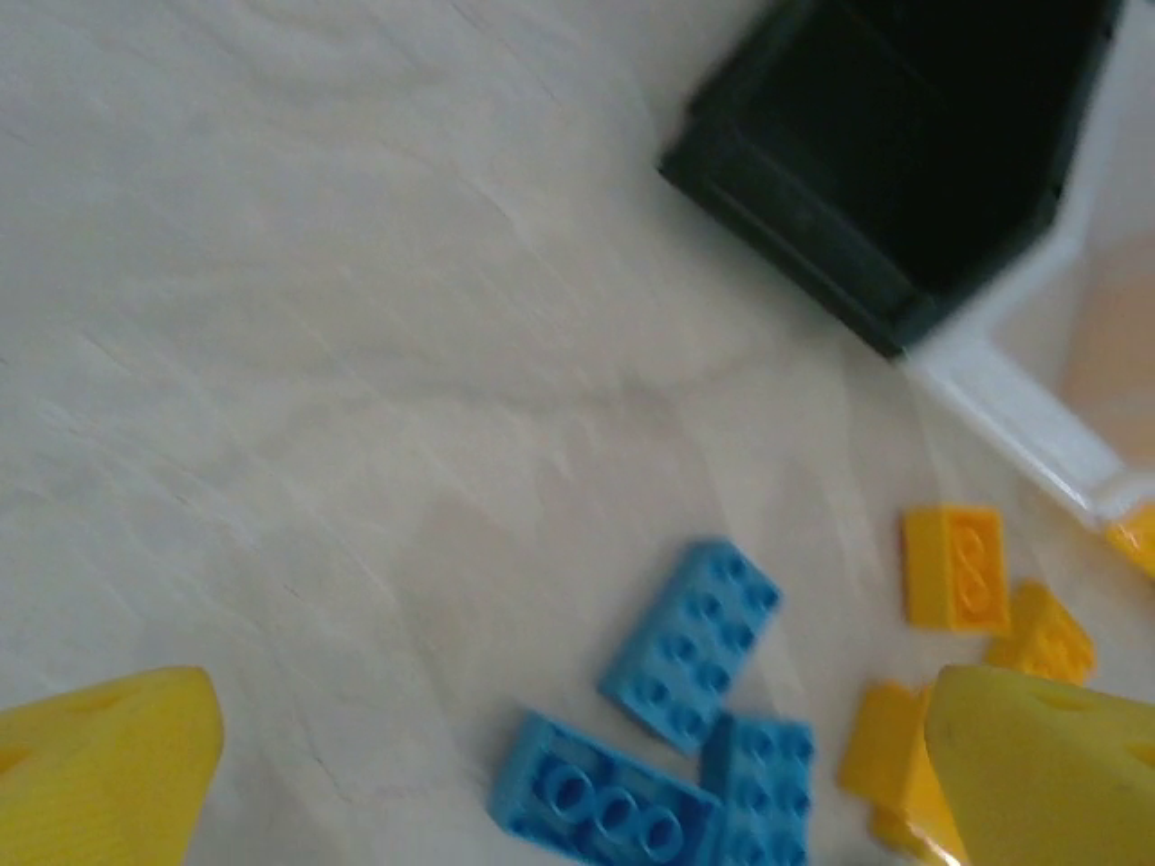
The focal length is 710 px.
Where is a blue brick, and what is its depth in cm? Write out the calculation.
Position in the image: (679, 663)
Edge pixels: (644, 723), (750, 562)
Apparent size = √((750 - 644)² + (723 - 562)²) = 193 px
Real size ≈ 6.2 cm
Distance from the camera = focal length · real size / apparent size = 710 · 6.2 / 193 = 22.8 cm
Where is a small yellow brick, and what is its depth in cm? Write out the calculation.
Position in the image: (957, 572)
Edge pixels: (957, 507), (957, 630)
Apparent size = 630 - 507 = 123 px
Real size ≈ 4.7 cm
Distance from the camera = focal length · real size / apparent size = 710 · 4.7 / 123 = 27.1 cm
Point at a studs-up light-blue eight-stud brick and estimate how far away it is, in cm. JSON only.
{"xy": [755, 758], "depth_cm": 22.3}
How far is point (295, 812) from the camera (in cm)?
19.2
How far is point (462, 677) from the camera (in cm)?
21.5
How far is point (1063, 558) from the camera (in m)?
0.33
